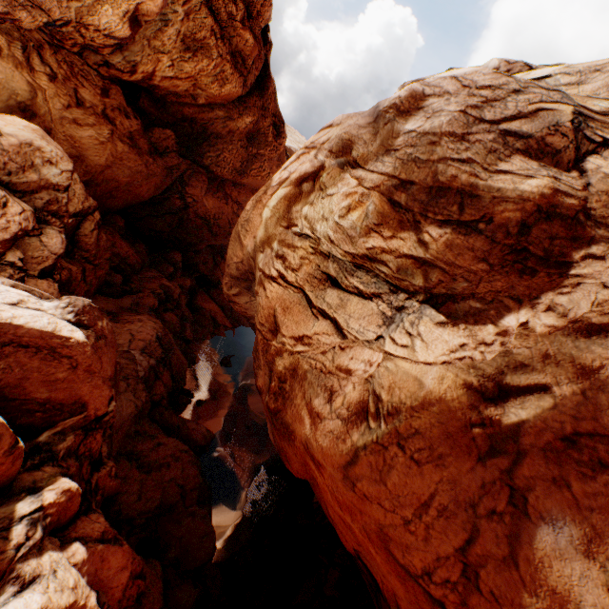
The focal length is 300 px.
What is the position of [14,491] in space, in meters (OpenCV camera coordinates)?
(-7.44, 4.80, 7.82)

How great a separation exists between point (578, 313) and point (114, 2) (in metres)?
26.1

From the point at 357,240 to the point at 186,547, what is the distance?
18.0m

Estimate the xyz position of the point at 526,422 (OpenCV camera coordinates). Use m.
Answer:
(6.13, 3.27, 8.40)

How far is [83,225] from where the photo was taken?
2253 centimetres

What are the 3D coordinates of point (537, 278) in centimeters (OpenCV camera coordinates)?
(743, -84, 972)

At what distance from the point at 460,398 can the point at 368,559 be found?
645 cm

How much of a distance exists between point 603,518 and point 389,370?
5.96 meters

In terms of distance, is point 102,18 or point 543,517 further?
point 102,18

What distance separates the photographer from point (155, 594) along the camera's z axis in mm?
13258

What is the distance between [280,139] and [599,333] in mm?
28283

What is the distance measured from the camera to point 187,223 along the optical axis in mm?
33906

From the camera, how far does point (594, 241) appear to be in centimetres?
946

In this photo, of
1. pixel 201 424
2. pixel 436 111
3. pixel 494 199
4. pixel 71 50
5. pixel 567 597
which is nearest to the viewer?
pixel 567 597

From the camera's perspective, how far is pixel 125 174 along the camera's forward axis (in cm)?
2717

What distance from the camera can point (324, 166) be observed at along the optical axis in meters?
15.3

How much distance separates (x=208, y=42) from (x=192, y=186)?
13.6 meters

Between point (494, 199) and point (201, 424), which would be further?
point (201, 424)

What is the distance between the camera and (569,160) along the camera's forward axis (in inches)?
432

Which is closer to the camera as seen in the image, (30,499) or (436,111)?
(30,499)

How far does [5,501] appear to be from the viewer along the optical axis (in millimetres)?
7605

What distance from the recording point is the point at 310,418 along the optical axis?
10.9m

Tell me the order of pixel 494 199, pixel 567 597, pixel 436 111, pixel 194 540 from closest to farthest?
1. pixel 567 597
2. pixel 494 199
3. pixel 436 111
4. pixel 194 540
